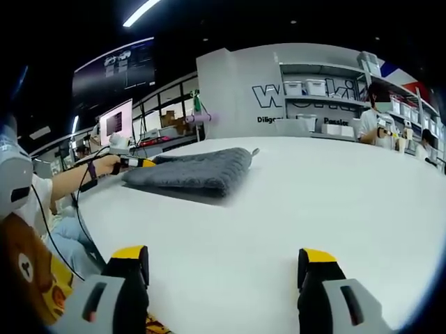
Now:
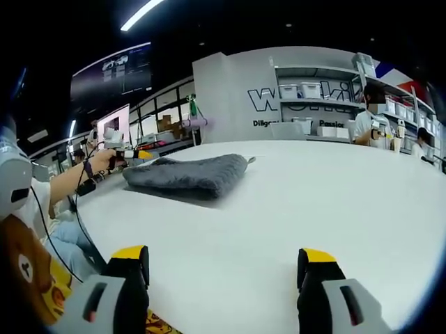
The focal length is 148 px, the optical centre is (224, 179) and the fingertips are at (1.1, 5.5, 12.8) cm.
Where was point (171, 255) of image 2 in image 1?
[173, 256]
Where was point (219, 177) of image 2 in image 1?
[225, 174]
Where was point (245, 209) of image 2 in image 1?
[250, 207]
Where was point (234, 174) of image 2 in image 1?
[241, 170]
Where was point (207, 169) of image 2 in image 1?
[211, 165]
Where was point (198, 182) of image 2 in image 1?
[203, 179]
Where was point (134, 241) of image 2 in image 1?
[134, 240]
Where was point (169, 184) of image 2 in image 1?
[172, 181]
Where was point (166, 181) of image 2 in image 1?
[169, 178]
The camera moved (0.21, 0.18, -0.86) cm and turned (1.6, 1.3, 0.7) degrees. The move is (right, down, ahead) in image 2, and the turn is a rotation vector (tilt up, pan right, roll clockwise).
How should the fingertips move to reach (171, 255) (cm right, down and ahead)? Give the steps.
Match in image 1: (173, 256)
Lens distortion: too large to triangulate
Estimated depth ~ 14.7 cm
Right of the camera ~ -6.2 cm
Down from the camera ~ 8.9 cm
From the fingertips = (right, down, depth) - fingertips = (-6.2, 8.9, 14.7) - (1.1, 5.5, 12.8) = (-7.3, 3.4, 1.9) cm
If I closed now, would that point be between the fingertips? no
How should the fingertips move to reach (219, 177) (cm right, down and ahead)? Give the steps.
Match in image 1: (225, 174)
Lens distortion: small
With the camera's turn undone = (225, 174) rotated by (-1.6, -1.3, -0.7) degrees = (222, 178)
Parallax in x = 222 - 219 = 3 px, too small to triangulate
Estimated depth ~ 26.3 cm
Right of the camera = (x - centre x) * depth / focal length = (219 - 224) * 26.3 / 148 = -0.9 cm
Down from the camera = (y - centre y) * depth / focal length = (177 - 179) * 26.3 / 148 = -0.4 cm
From the fingertips = (right, down, depth) - fingertips = (-0.9, -0.4, 26.3) - (1.1, 5.5, 12.8) = (-2.0, -5.9, 13.5) cm
If I closed now, would that point be between the fingertips? no
